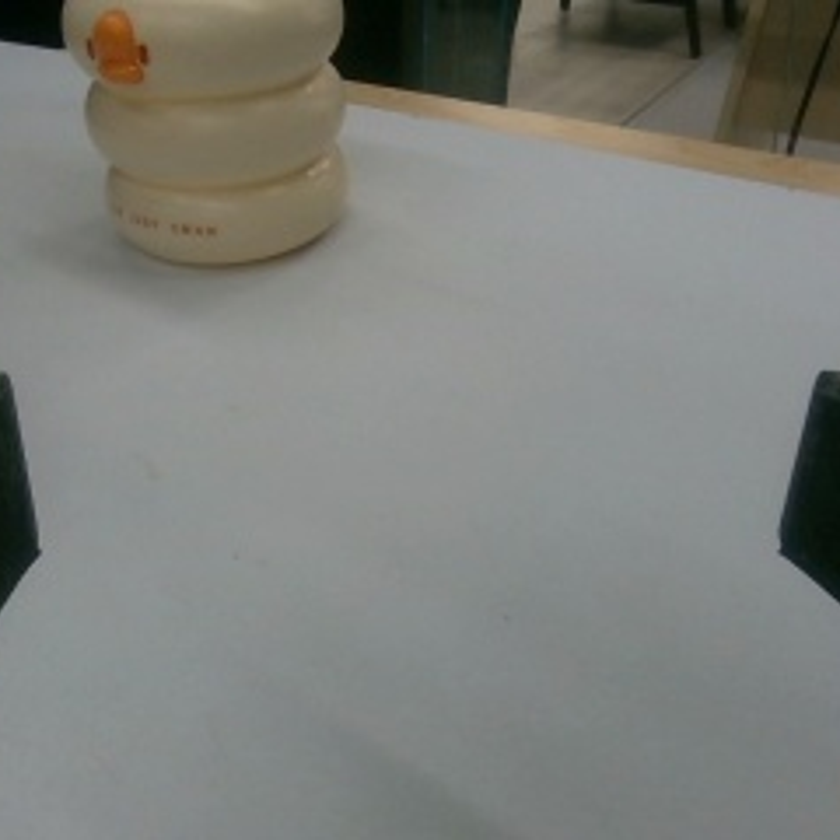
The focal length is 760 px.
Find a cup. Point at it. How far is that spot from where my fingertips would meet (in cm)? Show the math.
Where the fingertips would meet: at (412, 464), depth ~ 11.2 cm
Cup: at (215, 134), depth ~ 26.8 cm
Forward = object depth - fingertip depth = 26.8 - 11.2 = 15.6 cm
Right of the fingertips ~ -5.7 cm
Down from the fingertips ~ -10.7 cm
Total distance = sqrt(forward**2 + right**2 + down**2) = sqrt(15.6**2 + (-5.7)**2 + (-10.7)**2) = 19.8 cm
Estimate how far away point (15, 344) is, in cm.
27.0
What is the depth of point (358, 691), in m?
0.16
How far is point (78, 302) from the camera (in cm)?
29.0
